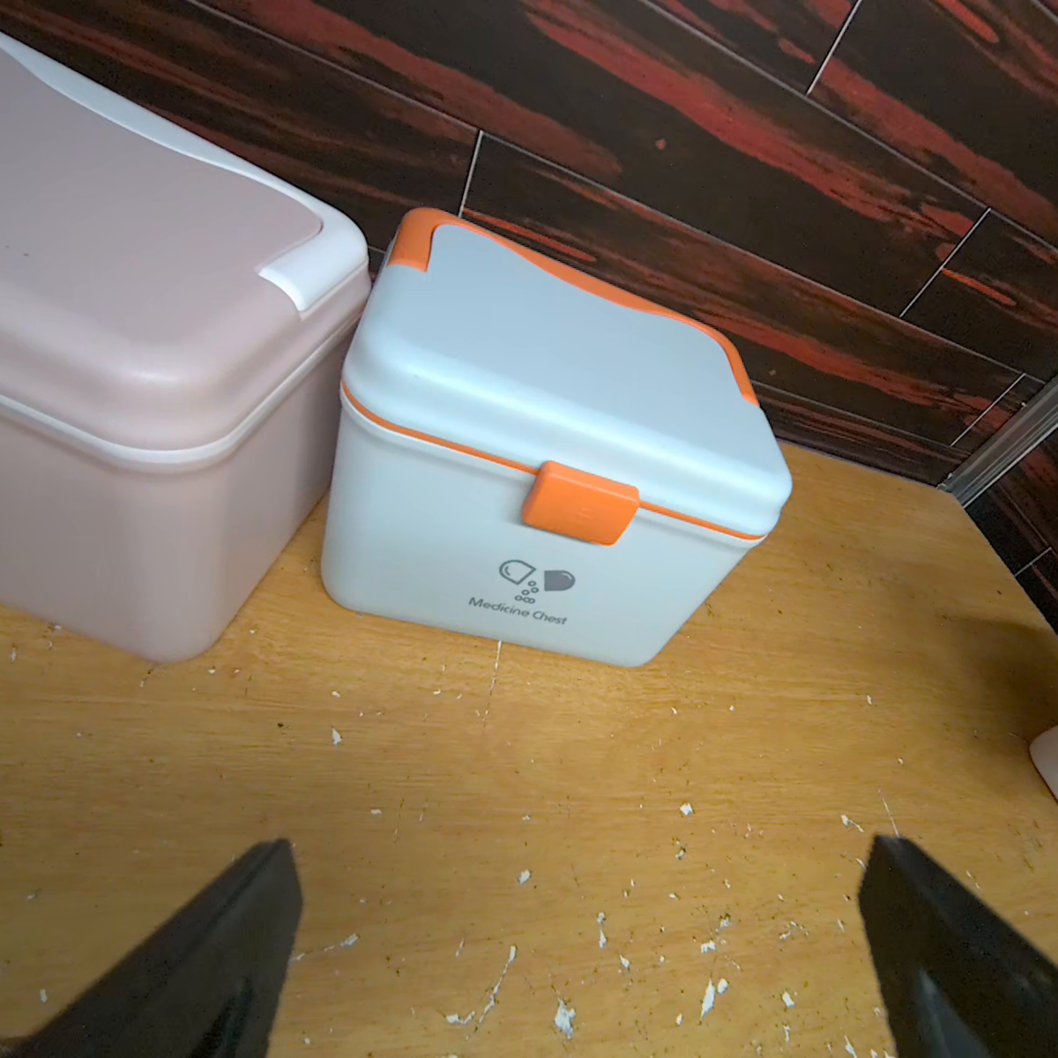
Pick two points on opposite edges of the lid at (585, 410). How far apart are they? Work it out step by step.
True span: about 20.2 cm
Edge pixels: (363, 314), (787, 497)
Span in the image = sqrt((787 - 363)^2 + (497 - 314)^2) = 462 px
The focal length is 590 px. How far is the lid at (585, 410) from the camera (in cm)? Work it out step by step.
Distance = focal length * true span / span in the image = 590 * 20.2 / 462 = 25.8 cm
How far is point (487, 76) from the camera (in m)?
0.421
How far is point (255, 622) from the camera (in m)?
0.300
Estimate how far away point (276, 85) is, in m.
0.404
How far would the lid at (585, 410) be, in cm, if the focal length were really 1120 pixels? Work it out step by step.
Distance = focal length * true span / span in the image = 1120 * 20.2 / 462 = 49.0 cm
